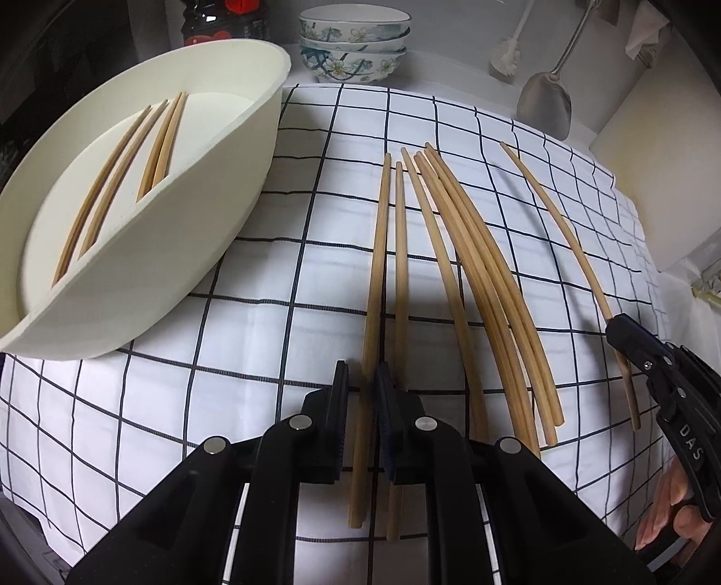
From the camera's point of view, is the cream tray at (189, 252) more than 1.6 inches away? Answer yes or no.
yes
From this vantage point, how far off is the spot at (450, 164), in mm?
202 millimeters
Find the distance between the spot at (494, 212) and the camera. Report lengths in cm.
19 centimeters
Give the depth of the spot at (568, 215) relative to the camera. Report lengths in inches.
8 inches
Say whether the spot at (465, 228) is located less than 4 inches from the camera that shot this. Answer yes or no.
no
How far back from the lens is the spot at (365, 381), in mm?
127 millimeters
